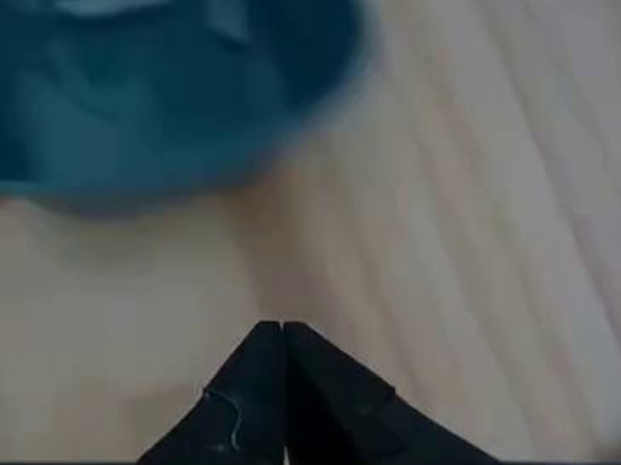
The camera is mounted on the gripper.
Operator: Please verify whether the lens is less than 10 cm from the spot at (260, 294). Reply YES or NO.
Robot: NO.
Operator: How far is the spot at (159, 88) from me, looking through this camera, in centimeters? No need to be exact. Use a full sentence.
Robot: The spot at (159, 88) lies at roughly 24 cm from the camera.
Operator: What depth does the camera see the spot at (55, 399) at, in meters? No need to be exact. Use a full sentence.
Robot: The spot at (55, 399) lies at roughly 0.21 m from the camera.
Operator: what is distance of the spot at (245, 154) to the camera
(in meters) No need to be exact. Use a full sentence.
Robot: The spot at (245, 154) is at a depth of 0.17 m.
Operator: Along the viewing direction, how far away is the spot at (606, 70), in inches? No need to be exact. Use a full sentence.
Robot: The camera is separated from the spot at (606, 70) by 11 in.
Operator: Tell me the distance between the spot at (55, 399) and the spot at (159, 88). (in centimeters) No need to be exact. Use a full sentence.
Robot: The 3D distance between the spot at (55, 399) and the spot at (159, 88) comes to 14 cm.
